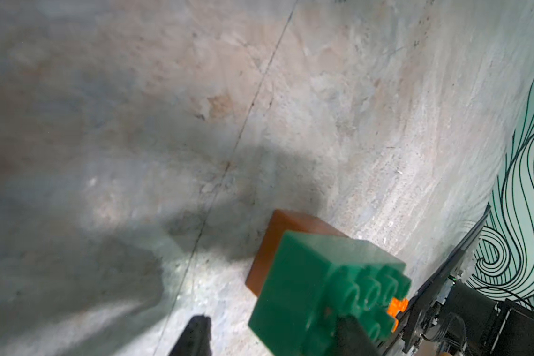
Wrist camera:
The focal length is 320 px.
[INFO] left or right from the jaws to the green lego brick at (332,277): right
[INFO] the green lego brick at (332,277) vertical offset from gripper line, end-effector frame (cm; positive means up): 1.6
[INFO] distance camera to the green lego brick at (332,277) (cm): 9.1
